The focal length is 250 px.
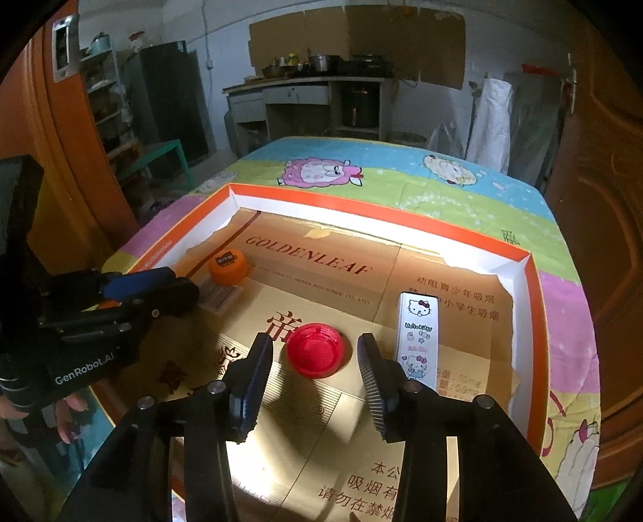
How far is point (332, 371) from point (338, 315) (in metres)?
0.041

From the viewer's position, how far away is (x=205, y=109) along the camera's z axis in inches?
82.22

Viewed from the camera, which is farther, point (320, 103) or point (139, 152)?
point (320, 103)

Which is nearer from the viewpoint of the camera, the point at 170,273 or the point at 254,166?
the point at 170,273

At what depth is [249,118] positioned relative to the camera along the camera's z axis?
5.157ft

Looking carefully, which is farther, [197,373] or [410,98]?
[410,98]

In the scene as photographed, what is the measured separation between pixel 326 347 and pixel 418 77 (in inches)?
79.06

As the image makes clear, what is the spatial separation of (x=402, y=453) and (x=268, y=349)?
0.088m

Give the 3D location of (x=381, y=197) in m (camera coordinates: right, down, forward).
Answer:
(0.072, -0.086, 0.262)

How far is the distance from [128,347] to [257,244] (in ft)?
0.492

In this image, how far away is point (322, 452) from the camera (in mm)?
103

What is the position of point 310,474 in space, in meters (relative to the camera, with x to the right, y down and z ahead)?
(-0.003, 0.101, 0.096)

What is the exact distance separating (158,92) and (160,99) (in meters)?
0.091

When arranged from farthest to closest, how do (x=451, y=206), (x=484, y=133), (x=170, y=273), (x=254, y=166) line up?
(x=484, y=133) > (x=254, y=166) > (x=451, y=206) > (x=170, y=273)

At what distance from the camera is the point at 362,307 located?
0.527ft

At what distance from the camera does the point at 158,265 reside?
0.626 ft

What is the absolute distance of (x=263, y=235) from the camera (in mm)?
226

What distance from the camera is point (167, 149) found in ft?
3.798

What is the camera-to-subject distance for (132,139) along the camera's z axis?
161.5 centimetres

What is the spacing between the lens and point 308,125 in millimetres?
1584

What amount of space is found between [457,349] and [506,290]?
0.075 m

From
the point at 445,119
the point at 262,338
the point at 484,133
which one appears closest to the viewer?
the point at 262,338

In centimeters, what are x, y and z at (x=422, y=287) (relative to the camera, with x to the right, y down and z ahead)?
(7.7, 0.9, 16.9)
